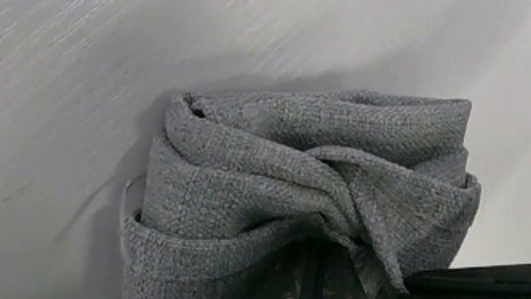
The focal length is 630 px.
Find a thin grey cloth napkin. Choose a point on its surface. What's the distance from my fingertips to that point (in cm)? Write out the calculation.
Where the fingertips would meet: at (319, 253), depth ≈ 14.9 cm
Thin grey cloth napkin: at (251, 171), depth ≈ 12.0 cm
Ahead = object depth - fingertip depth = 12.0 - 14.9 = -2.9 cm
Right of the fingertips ≈ -1.2 cm
Down from the fingertips ≈ -1.9 cm
Distance = √(ahead² + right² + down²) = √((-2.9)² + (-1.2)² + (-1.9)²) = 3.7 cm
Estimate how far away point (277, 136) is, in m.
0.13
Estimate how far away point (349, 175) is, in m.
0.13
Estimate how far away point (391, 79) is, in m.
0.17
